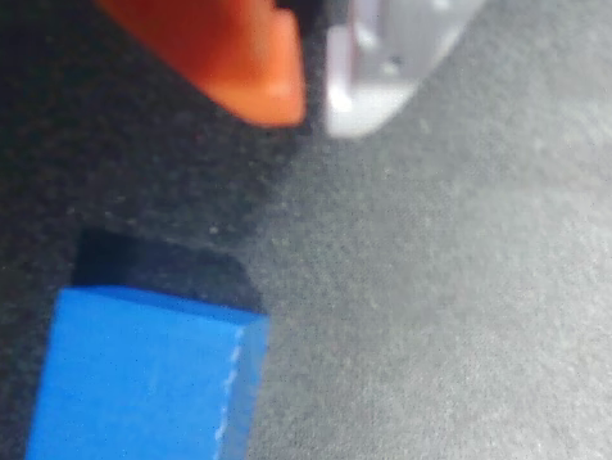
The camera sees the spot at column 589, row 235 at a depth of 95 mm.
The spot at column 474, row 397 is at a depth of 93 mm.
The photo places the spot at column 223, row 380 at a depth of 83 mm.
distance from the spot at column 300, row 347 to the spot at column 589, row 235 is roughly 35 mm
